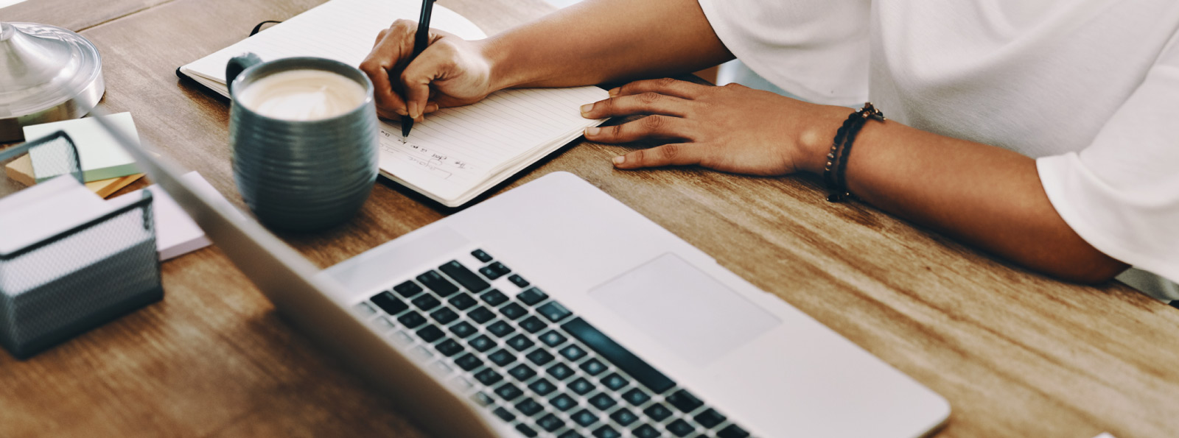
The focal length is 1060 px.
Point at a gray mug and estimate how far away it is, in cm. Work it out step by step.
Location: (301, 152)
Opposite edges: (249, 55), (341, 223)
Size in the image = sqrt((341 - 249)^2 + (223 - 55)^2) = 192 px
Physical size: about 11.0 cm
Depth = focal length * physical size / size in the image = 1060 * 11.0 / 192 = 60.7 cm
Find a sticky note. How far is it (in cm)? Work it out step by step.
Location: (88, 149)
Opposite edges: (29, 151), (138, 140)
Size in the image = sqrt((138 - 29)^2 + (151 - 140)^2) = 110 px
Physical size: about 6.9 cm
Depth = focal length * physical size / size in the image = 1060 * 6.9 / 110 = 66.5 cm
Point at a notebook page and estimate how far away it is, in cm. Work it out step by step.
Location: (483, 137)
Opposite edges: (383, 170), (607, 94)
Size in the image = sqrt((607 - 383)^2 + (170 - 94)^2) = 237 px
Physical size: about 17.0 cm
Depth = focal length * physical size / size in the image = 1060 * 17.0 / 237 = 76.0 cm
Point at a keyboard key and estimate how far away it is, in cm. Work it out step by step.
Location: (618, 355)
Opposite edges: (565, 323), (669, 389)
Size in the image = sqrt((669 - 565)^2 + (389 - 323)^2) = 123 px
Physical size: about 6.6 cm
Depth = focal length * physical size / size in the image = 1060 * 6.6 / 123 = 56.9 cm
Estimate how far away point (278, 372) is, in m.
0.565
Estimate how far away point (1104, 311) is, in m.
0.654
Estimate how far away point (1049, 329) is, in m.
0.633
